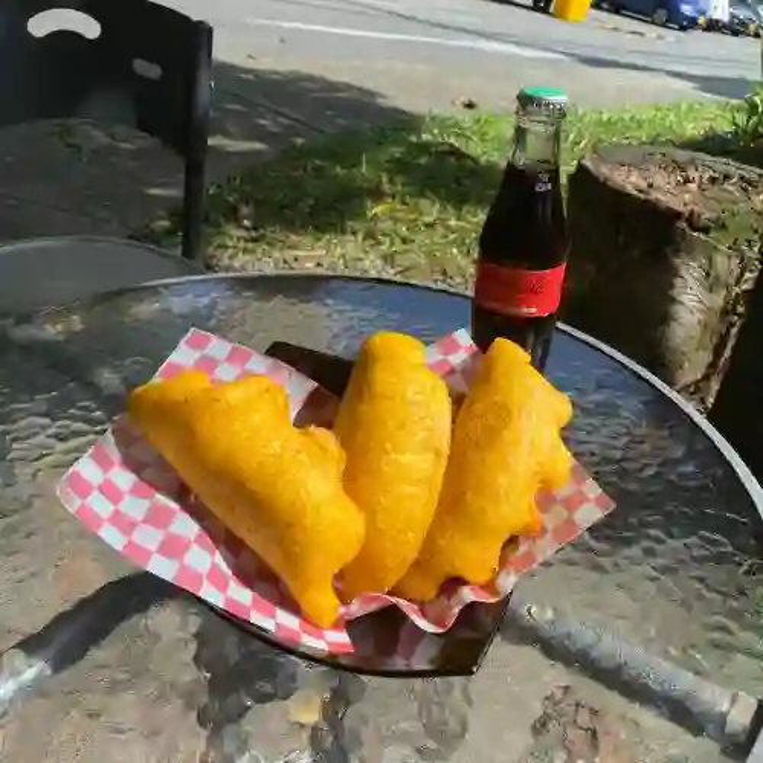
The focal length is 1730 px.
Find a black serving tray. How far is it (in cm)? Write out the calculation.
Location: (389, 623)
Edges: (286, 342), (423, 675)
Size in the image = sqrt((423 - 286)**2 + (675 - 342)**2) = 360 px
True size ~ 17.5 cm
Distance = focal length * true size / size in the image = 1730 * 17.5 / 360 = 84.1 cm
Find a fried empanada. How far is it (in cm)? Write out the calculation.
Location: (392, 457)
Edges: (383, 591), (402, 334)
Size in the image = sqrt((402 - 383)**2 + (591 - 334)**2) = 258 px
True size ~ 12.5 cm
Distance = focal length * true size / size in the image = 1730 * 12.5 / 258 = 83.8 cm
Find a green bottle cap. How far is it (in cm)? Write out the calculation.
Location: (544, 99)
Edges: (518, 96), (568, 104)
Size in the image = sqrt((568 - 518)**2 + (104 - 96)**2) = 51 px
True size ~ 2.8 cm
Distance = focal length * true size / size in the image = 1730 * 2.8 / 51 = 95.0 cm
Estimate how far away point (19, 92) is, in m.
1.432
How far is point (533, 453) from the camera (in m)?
0.861
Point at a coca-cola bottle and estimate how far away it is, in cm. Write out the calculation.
Location: (524, 234)
Edges: (515, 341), (542, 87)
Size in the image = sqrt((542 - 515)**2 + (341 - 87)**2) = 255 px
True size ~ 15.0 cm
Distance = focal length * true size / size in the image = 1730 * 15.0 / 255 = 101.8 cm
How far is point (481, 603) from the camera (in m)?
0.857
